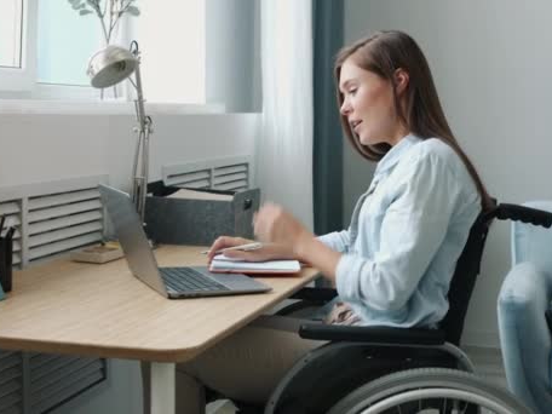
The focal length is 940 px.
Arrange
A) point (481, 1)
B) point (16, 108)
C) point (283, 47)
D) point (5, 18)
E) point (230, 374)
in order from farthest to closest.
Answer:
point (481, 1)
point (283, 47)
point (5, 18)
point (16, 108)
point (230, 374)

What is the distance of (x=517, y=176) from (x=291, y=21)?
1.31 meters

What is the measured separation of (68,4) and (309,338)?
1659 mm

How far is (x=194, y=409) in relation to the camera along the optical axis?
1.81m

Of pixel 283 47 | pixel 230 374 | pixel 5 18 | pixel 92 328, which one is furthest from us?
pixel 283 47

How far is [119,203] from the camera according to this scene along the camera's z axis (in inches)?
73.6

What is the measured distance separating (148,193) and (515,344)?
3.46 ft

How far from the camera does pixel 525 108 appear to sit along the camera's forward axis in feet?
13.1

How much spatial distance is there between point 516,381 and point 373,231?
3.31ft

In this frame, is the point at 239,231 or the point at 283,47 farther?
the point at 283,47

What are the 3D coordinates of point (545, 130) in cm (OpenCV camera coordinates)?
(114, -33, 397)

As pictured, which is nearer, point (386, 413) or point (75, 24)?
point (386, 413)

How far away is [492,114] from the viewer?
4.02 m

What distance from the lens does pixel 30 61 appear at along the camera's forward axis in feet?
8.56

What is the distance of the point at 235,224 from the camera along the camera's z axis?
2.33m

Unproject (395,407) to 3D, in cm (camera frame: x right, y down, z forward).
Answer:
(20, 34, 158)

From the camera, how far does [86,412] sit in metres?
2.40

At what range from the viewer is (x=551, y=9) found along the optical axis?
3.92m

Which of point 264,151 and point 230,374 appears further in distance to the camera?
point 264,151

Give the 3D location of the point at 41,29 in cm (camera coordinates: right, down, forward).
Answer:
(-68, -52, 273)

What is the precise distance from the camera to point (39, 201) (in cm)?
215

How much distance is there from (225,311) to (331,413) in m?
0.25

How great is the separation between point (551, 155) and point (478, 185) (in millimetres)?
2415
